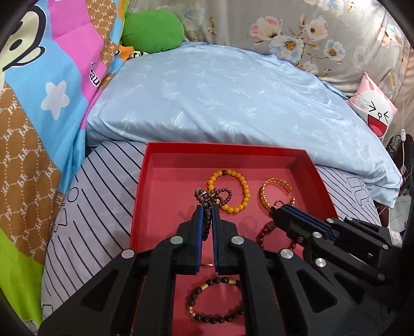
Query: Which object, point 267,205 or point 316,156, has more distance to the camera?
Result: point 316,156
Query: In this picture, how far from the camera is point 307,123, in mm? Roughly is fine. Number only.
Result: 316
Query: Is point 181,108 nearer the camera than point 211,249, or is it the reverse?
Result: point 211,249
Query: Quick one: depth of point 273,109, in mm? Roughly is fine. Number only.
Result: 322
